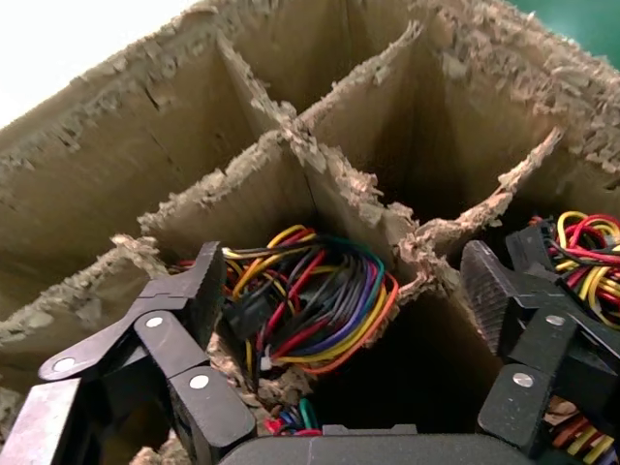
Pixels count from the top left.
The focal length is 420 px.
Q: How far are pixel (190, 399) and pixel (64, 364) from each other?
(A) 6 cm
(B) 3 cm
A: B
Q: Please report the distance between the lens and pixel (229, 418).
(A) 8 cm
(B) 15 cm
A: A
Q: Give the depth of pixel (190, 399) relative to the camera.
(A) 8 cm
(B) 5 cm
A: A
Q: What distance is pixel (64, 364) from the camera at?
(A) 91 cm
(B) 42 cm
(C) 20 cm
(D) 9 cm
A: D
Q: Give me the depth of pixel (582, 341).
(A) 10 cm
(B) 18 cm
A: A
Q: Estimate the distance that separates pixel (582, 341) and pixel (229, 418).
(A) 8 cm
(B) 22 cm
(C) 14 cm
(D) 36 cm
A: A
